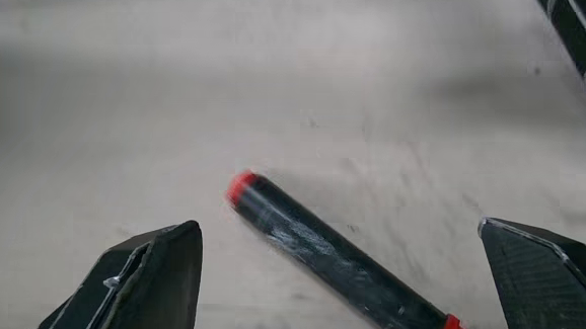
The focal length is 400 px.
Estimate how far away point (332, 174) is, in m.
0.166
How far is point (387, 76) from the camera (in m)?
0.192
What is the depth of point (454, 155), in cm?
17.0
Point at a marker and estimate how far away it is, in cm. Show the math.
Location: (371, 291)
Endpoints: (359, 312), (391, 272)
Apparent size = √((391 - 359)² + (312 - 272)²) = 51 px
Real size ≈ 1.7 cm
Depth = focal length · real size / apparent size = 400 · 1.7 / 51 = 13.3 cm
